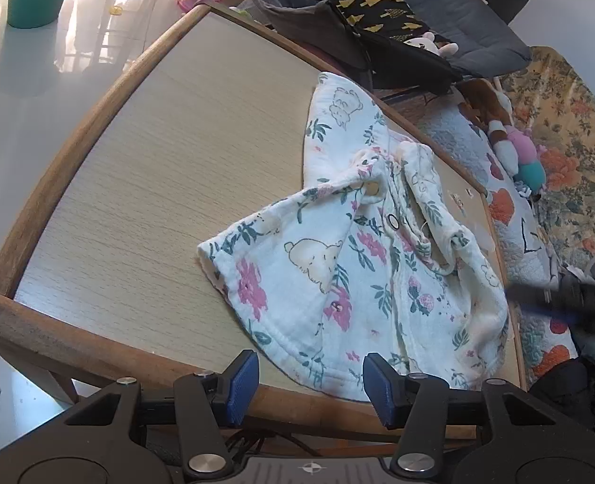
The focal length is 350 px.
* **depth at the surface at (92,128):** 18.4 cm
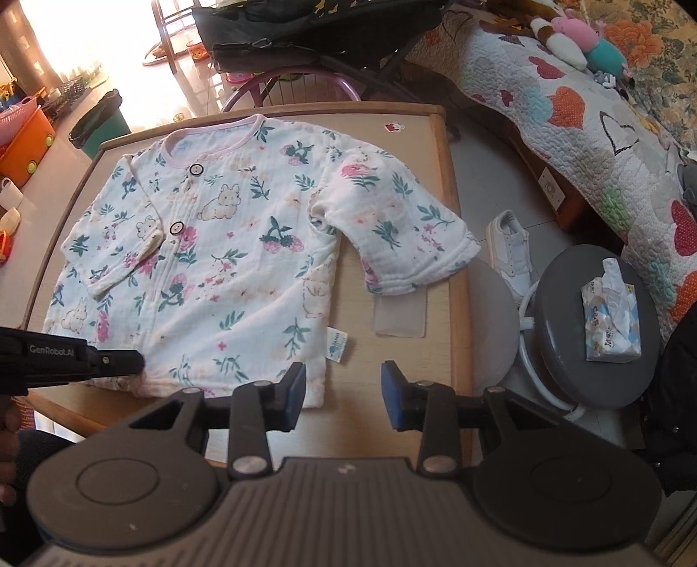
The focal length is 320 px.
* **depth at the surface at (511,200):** 80.1 cm
